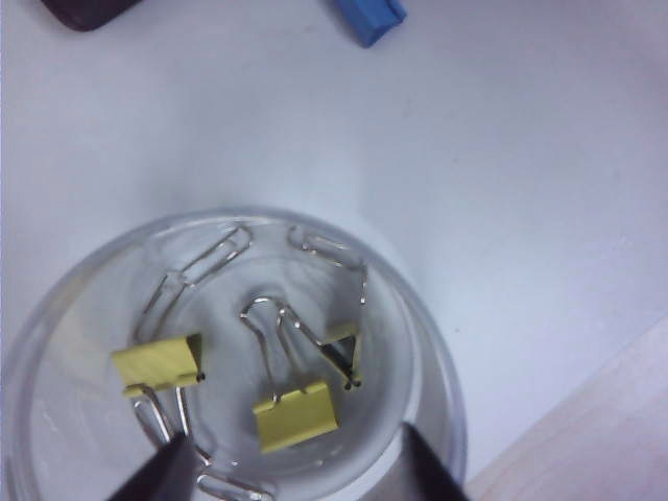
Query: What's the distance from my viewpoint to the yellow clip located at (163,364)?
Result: Maybe 15.0 cm.
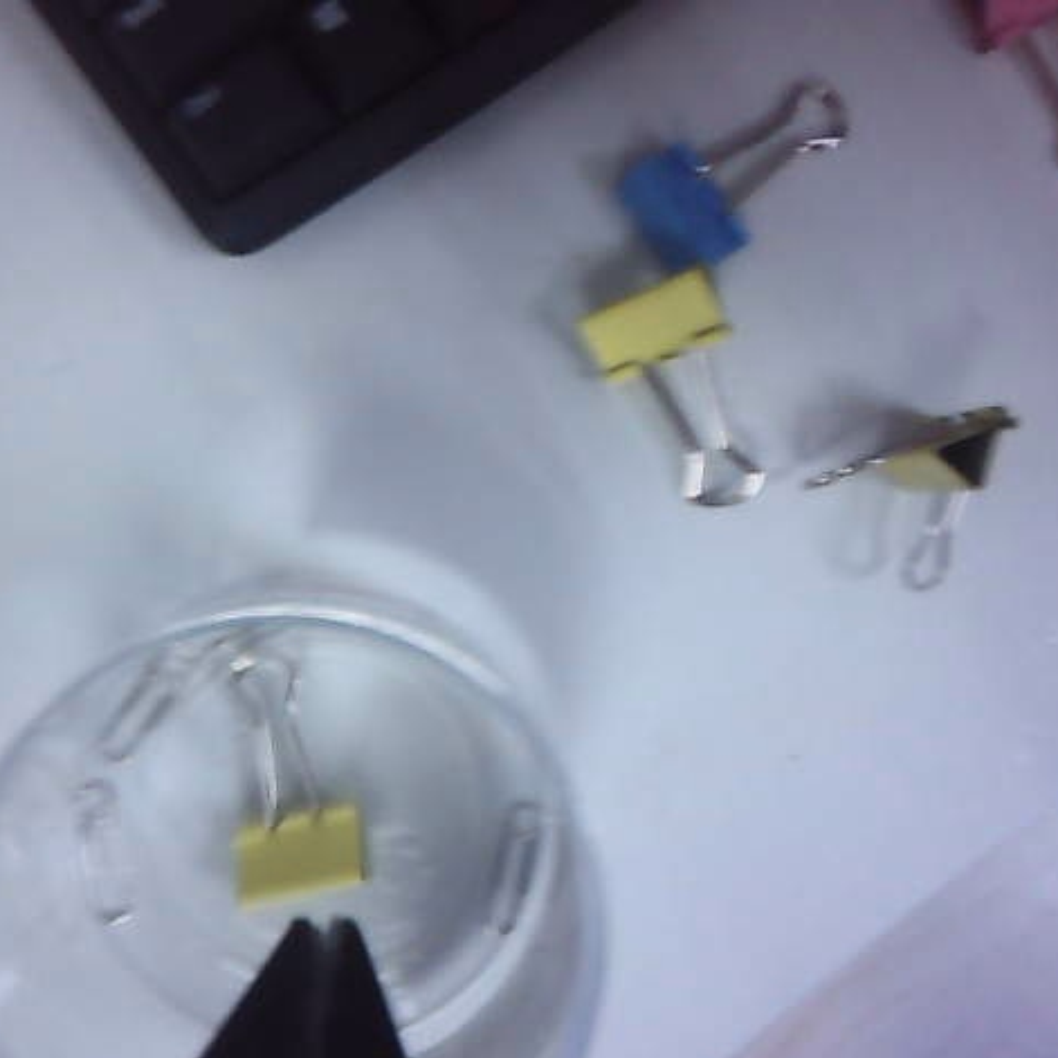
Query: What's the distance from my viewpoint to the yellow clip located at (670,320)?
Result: Maybe 19.8 cm.
